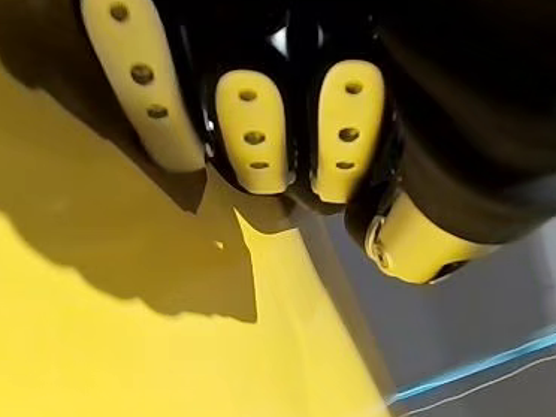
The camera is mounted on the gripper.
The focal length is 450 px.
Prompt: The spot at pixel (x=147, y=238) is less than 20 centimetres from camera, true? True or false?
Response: true

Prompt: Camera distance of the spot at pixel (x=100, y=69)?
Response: Approximately 10.3 centimetres.

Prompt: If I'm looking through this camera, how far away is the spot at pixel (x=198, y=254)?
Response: Close to 11.2 centimetres.

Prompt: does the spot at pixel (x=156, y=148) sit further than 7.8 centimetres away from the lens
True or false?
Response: true

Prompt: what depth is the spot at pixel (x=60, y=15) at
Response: Depth: 10.4 centimetres.

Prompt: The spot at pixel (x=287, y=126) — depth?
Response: Approximately 9.3 centimetres.

